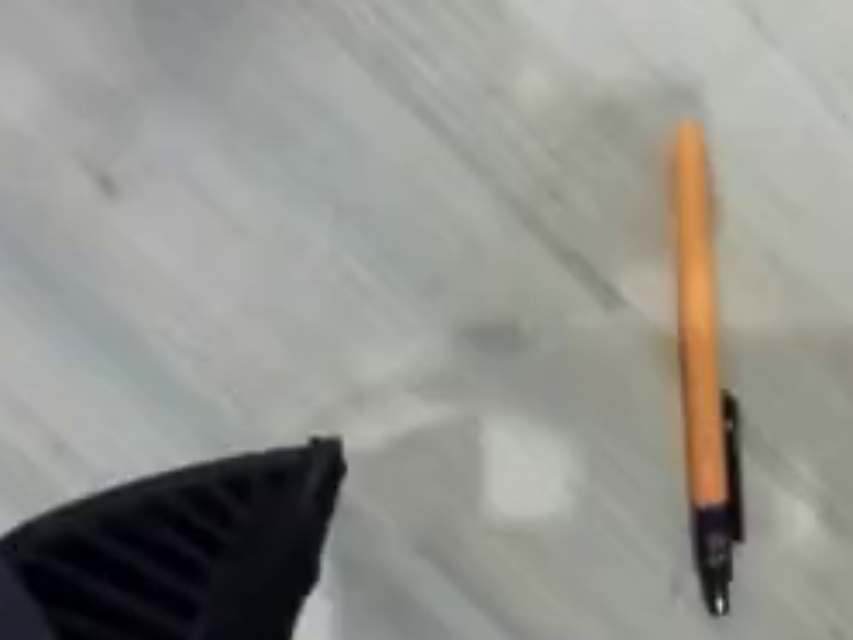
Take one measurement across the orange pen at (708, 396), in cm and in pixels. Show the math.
Real size ≈ 14.6 cm
Edge pixels: (689, 121), (724, 615)
Size in the image = sqrt((724 - 689)^2 + (615 - 121)^2) = 495 px
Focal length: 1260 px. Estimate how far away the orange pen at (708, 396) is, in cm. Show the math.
Depth = focal length * real size / size in the image = 1260 * 14.6 / 495 = 37.2 cm
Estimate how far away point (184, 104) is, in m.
0.359
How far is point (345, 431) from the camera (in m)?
0.368
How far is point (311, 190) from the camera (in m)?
0.364
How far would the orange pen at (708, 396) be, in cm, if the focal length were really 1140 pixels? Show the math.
Depth = focal length * real size / size in the image = 1140 * 14.6 / 495 = 33.6 cm
